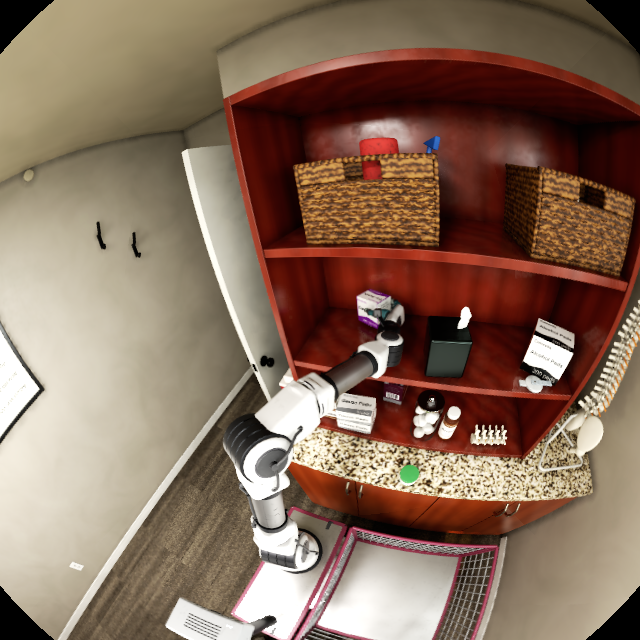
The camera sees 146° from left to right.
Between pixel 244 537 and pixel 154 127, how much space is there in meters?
2.82

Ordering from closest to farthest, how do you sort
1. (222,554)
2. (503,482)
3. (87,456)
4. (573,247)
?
1. (573,247)
2. (503,482)
3. (87,456)
4. (222,554)

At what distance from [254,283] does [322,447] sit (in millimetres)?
803

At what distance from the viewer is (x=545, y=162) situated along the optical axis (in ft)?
1.28

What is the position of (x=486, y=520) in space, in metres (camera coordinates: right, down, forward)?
(0.812, 0.978, 0.747)

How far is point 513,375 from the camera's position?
1.789 ft

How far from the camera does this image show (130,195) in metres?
1.15

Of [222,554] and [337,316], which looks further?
[222,554]

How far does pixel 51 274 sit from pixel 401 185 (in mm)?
1637

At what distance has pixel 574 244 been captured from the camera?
28.6cm

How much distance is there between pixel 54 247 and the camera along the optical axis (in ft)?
2.50

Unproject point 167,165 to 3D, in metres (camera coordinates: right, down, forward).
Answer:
(-1.106, -1.120, 1.339)

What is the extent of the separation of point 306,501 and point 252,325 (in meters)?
1.29

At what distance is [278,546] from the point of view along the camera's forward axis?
0.41 m

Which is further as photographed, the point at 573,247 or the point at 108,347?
the point at 108,347

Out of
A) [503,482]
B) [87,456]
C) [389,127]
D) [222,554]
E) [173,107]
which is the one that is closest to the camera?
[389,127]

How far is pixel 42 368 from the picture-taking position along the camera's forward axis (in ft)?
2.42

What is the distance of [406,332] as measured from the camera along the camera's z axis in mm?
784

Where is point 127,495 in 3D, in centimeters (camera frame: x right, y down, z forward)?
(-145.4, 132.6, 115.7)

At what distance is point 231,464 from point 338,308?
165.1 cm

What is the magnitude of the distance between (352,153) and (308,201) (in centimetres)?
31.2

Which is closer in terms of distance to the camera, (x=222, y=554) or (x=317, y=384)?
(x=317, y=384)

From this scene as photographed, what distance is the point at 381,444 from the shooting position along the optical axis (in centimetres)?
85.5
